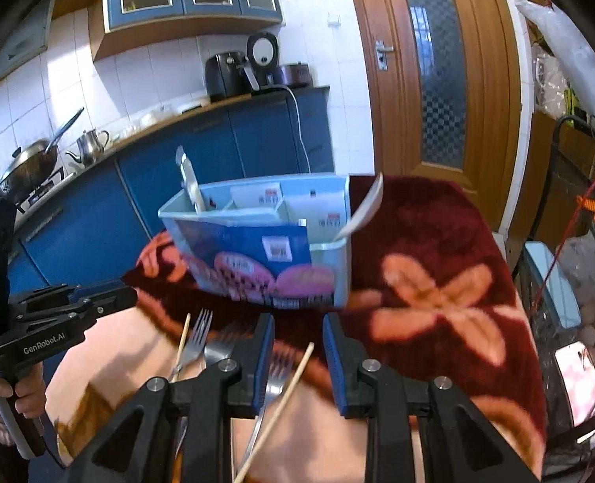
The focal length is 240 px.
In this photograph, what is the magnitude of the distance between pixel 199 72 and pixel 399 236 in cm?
144.5

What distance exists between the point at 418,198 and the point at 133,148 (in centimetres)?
75.1

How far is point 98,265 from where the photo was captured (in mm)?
547

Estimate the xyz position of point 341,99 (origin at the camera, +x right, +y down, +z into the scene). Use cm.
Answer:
(26.6, -86.7, 127.2)

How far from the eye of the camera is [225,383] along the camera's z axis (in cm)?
6.5

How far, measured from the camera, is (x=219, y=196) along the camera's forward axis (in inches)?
10.19

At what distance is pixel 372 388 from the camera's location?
2.61 inches

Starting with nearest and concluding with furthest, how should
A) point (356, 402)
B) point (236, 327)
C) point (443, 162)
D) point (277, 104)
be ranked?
point (356, 402) → point (236, 327) → point (277, 104) → point (443, 162)

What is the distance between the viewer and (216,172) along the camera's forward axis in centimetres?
85.7

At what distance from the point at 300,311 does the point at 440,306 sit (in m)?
0.149

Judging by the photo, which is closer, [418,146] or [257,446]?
[257,446]

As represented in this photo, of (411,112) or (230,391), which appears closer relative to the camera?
(230,391)

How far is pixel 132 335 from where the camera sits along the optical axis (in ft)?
0.751

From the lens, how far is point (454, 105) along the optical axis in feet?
2.978

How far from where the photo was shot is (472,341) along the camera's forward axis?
16.0 centimetres

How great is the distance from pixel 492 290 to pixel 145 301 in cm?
43.7

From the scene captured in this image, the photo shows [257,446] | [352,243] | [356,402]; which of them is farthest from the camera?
[352,243]

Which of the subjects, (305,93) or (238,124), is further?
(305,93)

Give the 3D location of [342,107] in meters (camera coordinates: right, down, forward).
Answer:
(0.276, -0.824, 1.304)

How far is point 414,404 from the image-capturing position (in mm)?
58

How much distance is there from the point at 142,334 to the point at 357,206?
0.357m

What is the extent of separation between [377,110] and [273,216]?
1319mm

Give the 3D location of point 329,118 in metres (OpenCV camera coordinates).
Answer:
(0.202, -0.784, 1.393)
